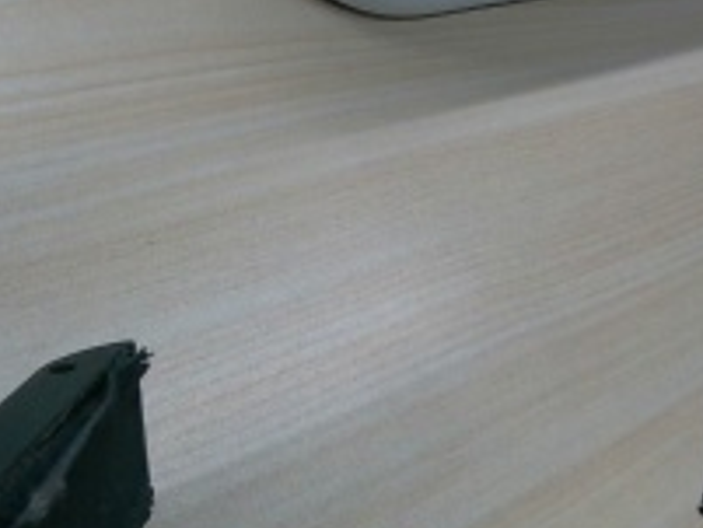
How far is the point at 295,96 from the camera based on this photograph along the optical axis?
182mm

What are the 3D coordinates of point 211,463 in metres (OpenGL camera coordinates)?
(-0.024, -0.034, -0.128)

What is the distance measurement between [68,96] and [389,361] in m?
0.086

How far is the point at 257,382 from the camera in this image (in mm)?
139

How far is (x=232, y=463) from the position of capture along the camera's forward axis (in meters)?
0.129

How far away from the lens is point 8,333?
129 mm

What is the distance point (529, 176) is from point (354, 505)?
100 mm

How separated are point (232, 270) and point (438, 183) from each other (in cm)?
5.8

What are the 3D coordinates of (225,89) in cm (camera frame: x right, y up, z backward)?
(-2.8, 3.9, -17.6)

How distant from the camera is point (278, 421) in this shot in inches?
5.37

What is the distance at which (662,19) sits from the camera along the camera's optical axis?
0.840ft

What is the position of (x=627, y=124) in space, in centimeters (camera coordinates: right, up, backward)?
(7.9, 4.0, -21.9)

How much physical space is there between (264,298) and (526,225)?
0.231 feet

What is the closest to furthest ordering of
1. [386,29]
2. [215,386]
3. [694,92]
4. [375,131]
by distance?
[215,386] < [375,131] < [386,29] < [694,92]

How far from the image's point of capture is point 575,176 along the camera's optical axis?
199mm

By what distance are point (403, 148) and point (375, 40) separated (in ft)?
0.118

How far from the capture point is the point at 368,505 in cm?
13.3

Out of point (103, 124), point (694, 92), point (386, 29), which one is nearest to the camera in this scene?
point (103, 124)

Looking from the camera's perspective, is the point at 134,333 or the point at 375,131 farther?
the point at 375,131

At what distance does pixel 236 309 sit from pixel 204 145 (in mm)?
40

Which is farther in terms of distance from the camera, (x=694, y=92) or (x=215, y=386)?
(x=694, y=92)

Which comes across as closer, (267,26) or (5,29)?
(5,29)

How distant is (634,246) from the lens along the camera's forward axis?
0.192 meters
